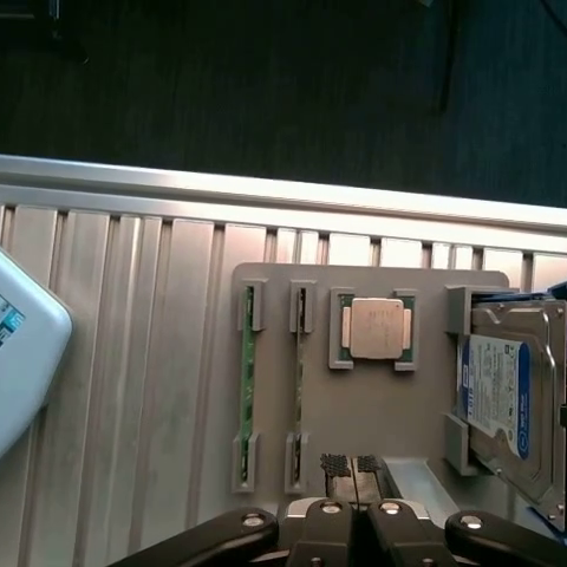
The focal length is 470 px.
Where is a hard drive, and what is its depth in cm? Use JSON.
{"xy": [538, 418], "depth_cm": 22.1}
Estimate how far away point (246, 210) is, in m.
0.357
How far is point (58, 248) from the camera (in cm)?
35.3
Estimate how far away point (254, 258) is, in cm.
35.4
